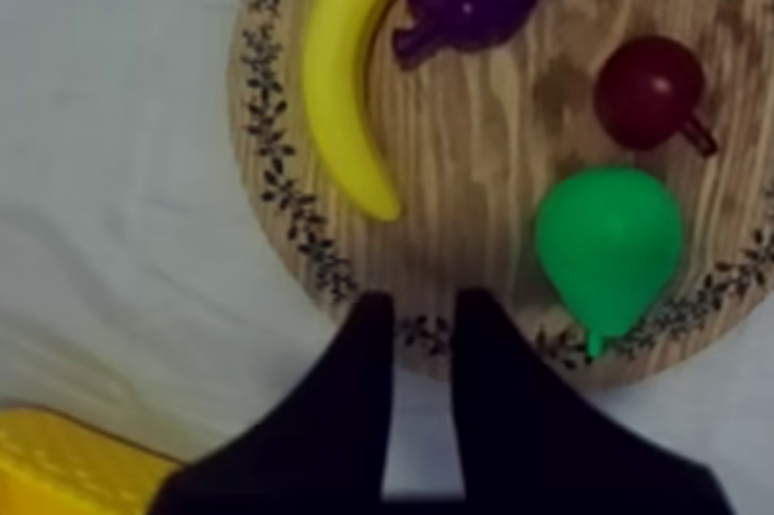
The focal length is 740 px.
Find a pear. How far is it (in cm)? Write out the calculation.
Pixel: (610, 244)
Edge pixels: (552, 283), (681, 216)
Size in pixels = sqrt((681 - 552)^2 + (283 - 216)^2) = 145 px
Actual size: about 7.0 cm
Depth = focal length * actual size / size in pixels = 740 * 7.0 / 145 = 35.7 cm
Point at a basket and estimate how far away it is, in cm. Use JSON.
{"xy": [18, 471], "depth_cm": 35.6}
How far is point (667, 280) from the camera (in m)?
0.369
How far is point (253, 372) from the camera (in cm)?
43.6
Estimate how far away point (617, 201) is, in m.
0.330
